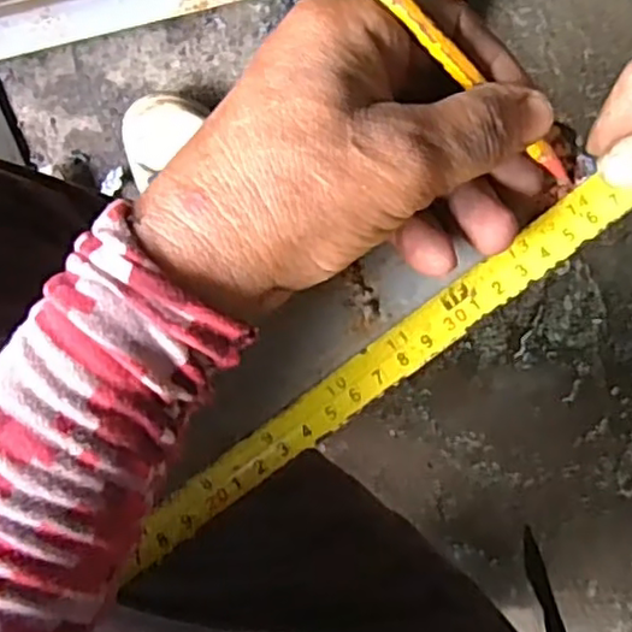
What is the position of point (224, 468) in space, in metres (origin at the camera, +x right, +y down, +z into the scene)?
(-0.031, 0.049, 0.263)

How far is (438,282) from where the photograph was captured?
0.258m

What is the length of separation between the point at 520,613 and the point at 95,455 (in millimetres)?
688

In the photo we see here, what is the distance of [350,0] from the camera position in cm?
21.2

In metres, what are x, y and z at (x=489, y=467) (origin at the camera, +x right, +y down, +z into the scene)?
(0.165, 0.139, 0.757)

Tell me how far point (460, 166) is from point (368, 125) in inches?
1.19

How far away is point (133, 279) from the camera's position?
7.35 inches

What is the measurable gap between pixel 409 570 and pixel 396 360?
0.477ft

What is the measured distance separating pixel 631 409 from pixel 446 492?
197 mm

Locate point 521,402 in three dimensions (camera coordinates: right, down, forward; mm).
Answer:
(199, 79, 761)

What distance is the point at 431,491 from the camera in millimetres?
757

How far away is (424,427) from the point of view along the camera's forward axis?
75.1 centimetres

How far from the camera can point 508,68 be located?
0.771 feet

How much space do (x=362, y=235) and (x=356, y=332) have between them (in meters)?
0.060

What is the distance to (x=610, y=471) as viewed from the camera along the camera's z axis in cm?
77.2

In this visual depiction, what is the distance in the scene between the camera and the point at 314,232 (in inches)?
7.87

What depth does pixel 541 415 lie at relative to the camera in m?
0.763

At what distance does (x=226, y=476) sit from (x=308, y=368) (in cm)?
4.5
